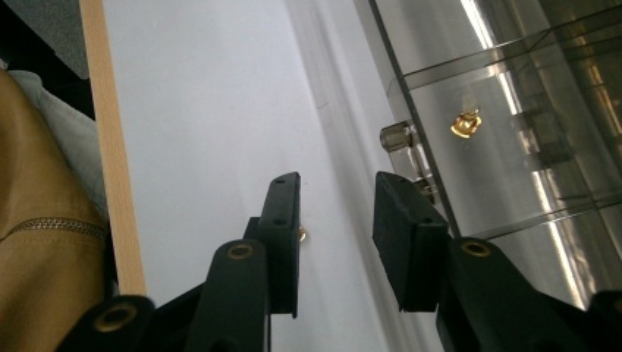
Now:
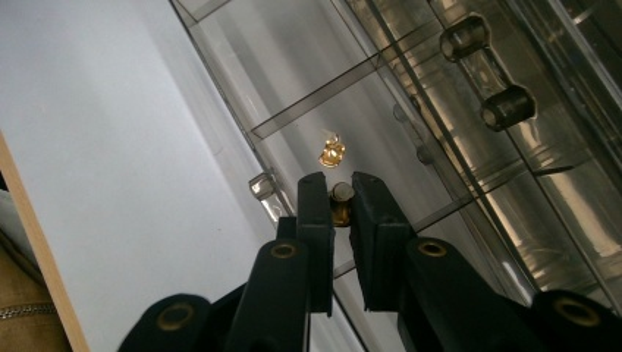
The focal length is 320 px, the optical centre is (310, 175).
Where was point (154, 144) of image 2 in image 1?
[257, 83]
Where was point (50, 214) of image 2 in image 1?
[135, 130]
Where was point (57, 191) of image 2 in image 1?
[147, 108]
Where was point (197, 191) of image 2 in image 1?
[291, 139]
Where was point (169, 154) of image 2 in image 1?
[270, 97]
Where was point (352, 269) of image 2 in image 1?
hidden
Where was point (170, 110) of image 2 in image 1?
[281, 54]
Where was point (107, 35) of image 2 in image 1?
out of view
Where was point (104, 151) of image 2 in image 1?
[204, 80]
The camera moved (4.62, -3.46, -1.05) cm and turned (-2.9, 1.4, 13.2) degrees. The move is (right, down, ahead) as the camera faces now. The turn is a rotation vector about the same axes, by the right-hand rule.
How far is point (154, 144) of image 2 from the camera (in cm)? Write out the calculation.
Same point in image 1: (257, 83)
Lens distortion: small
Corrected for the turn = (257, 83) rotated by (2.9, -1.4, -13.2) degrees = (226, 81)
Disparity in x = 226 − 154 = 72 px
Pixels from centre = 226 − 310 = -84 px
Depth = (focal length × move right − pixels from centre × move ahead) ÷ disparity = (320 × 4.62 − (-84) × (-1.05)) ÷ 72 = (1478.4 − 88.2) ÷ 72 = 1390.2 ÷ 72 = 19.3 cm
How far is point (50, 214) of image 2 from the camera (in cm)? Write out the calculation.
Same point in image 1: (135, 130)
Lens distortion: small
Corrected for the turn = (135, 130) rotated by (2.9, -1.4, -13.2) degrees = (116, 156)
Disparity in x = 116 − 50 = 66 px
Pixels from centre = 116 − 310 = -194 px
Depth = (focal length × move right − pixels from centre × move ahead) ÷ disparity = (320 × 4.62 − (-194) × (-1.05)) ÷ 66 = (1478.4 − 203.7) ÷ 66 = 1274.7 ÷ 66 = 19.3 cm
